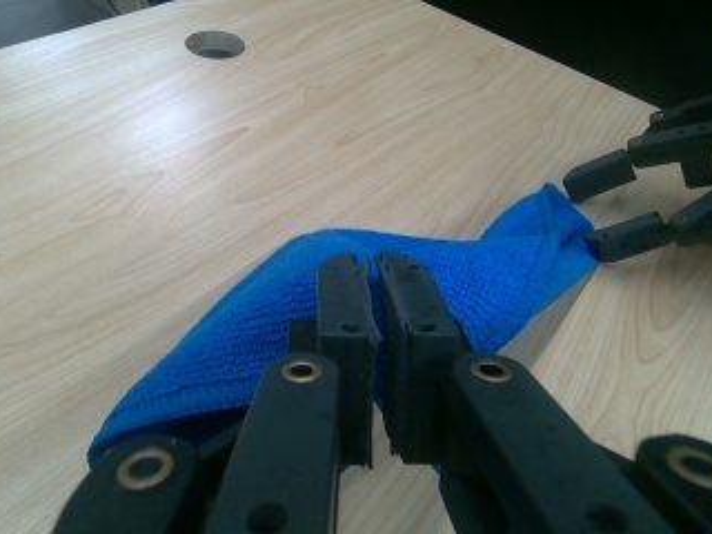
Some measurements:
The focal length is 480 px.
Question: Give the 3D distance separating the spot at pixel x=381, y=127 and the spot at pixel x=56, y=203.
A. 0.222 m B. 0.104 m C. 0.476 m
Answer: A. 0.222 m

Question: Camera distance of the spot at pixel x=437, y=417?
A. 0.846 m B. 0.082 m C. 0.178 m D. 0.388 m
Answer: B. 0.082 m

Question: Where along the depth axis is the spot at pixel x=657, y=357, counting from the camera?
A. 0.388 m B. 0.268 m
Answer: B. 0.268 m

